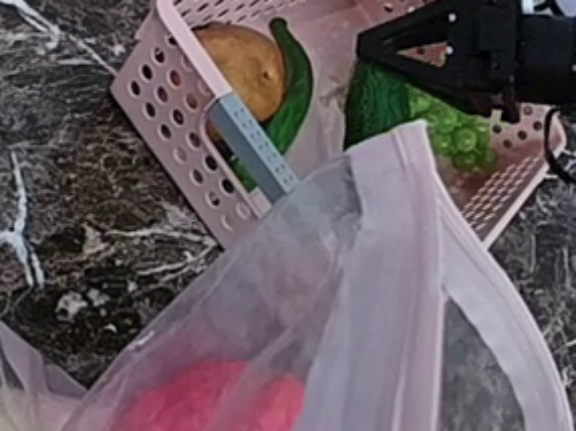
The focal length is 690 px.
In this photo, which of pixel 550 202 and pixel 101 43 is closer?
pixel 101 43

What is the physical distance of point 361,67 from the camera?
0.479m

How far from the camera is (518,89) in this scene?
385 millimetres

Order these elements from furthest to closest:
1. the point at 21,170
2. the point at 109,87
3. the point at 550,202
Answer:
1. the point at 550,202
2. the point at 109,87
3. the point at 21,170

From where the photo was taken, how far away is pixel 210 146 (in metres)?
0.340

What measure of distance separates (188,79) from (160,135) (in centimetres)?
4.5

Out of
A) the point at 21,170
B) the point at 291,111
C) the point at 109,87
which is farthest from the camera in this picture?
the point at 291,111

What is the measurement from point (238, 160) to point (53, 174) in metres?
0.094

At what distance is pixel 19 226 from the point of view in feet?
1.036

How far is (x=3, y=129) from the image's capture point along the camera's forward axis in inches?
13.03

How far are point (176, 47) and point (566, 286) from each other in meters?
0.427

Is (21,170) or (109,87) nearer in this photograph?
(21,170)

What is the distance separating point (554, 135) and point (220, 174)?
0.290m

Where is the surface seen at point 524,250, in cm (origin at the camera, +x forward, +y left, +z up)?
(56.6, -20.1, -2.8)

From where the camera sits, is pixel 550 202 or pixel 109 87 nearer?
pixel 109 87

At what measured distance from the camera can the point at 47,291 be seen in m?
0.311

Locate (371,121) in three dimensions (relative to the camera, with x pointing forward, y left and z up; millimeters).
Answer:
(464, -55, 64)

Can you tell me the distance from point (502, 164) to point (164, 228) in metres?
0.300

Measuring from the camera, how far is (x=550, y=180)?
2.128 ft

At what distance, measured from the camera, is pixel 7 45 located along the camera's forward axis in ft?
1.155

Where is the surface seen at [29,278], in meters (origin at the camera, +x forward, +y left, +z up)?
(0.308, 0.121, -0.026)

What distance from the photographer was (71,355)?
304mm

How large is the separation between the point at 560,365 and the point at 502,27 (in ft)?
0.984
